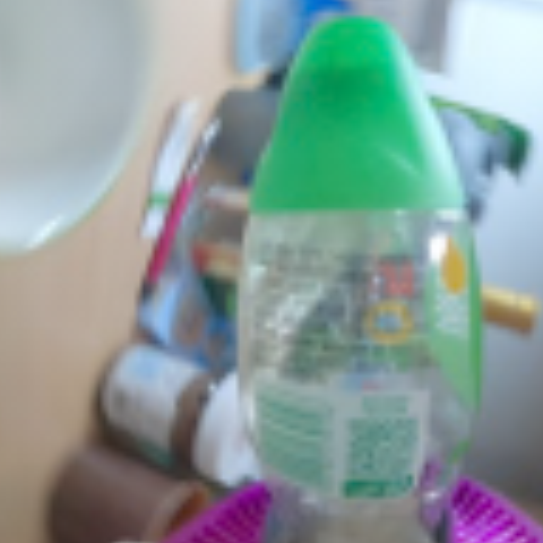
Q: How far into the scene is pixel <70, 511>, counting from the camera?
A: Roughly 28.8 centimetres.
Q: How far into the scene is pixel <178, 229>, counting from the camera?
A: Roughly 37.0 centimetres.
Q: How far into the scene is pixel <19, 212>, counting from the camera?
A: Roughly 13.9 centimetres.
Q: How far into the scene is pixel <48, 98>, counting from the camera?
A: Roughly 17.2 centimetres.
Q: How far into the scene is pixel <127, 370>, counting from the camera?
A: Roughly 33.1 centimetres.
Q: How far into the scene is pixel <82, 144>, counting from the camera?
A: Roughly 16.9 centimetres.
